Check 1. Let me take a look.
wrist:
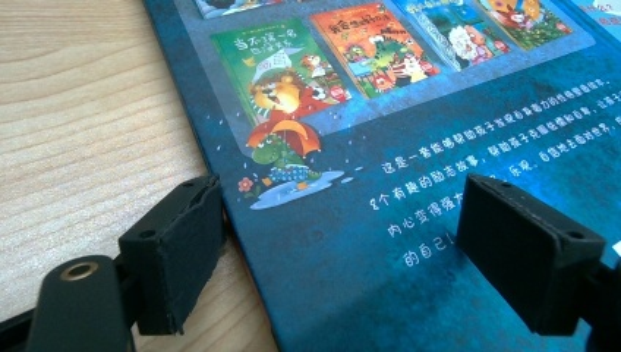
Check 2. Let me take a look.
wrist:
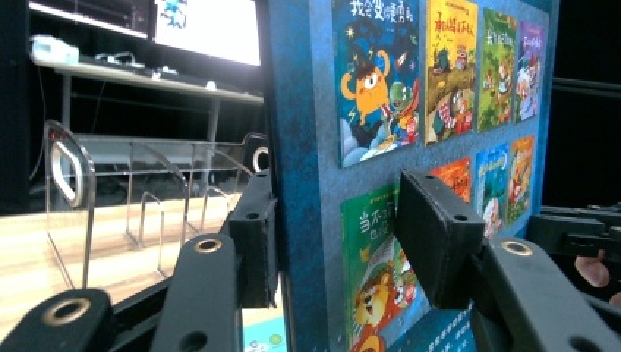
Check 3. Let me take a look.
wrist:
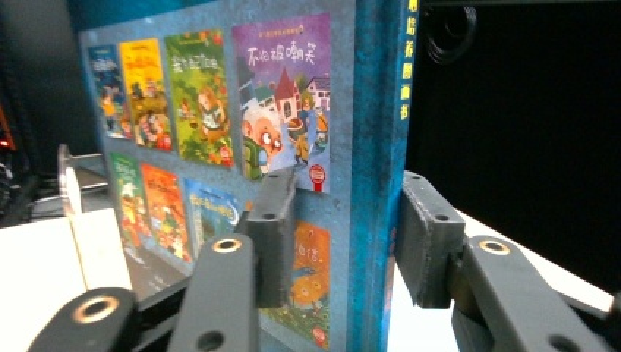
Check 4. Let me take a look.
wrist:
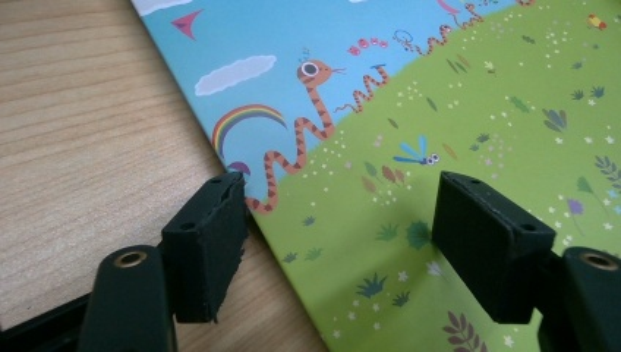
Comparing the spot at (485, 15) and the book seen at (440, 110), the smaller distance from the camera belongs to the book seen at (440, 110).
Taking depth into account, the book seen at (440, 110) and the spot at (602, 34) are 0.12 m apart.
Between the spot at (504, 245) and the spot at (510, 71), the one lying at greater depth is the spot at (510, 71).
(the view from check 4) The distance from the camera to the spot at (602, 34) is 0.17 m.
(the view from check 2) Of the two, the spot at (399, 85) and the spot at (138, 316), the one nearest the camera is the spot at (138, 316).
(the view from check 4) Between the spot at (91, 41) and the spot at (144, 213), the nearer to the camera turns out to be the spot at (144, 213).
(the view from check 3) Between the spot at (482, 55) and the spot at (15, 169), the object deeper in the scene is the spot at (15, 169).
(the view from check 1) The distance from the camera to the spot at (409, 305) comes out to 0.09 m.
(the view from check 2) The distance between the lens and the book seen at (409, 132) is 0.11 m.
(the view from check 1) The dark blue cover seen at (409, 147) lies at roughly 0.11 m from the camera.
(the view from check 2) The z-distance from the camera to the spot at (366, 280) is 0.10 m.
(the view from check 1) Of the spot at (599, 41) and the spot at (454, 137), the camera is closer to the spot at (454, 137).
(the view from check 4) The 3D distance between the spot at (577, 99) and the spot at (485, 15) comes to 0.06 m.
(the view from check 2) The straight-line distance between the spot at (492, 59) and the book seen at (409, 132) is 0.10 m.
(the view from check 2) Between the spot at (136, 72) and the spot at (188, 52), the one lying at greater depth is the spot at (188, 52).
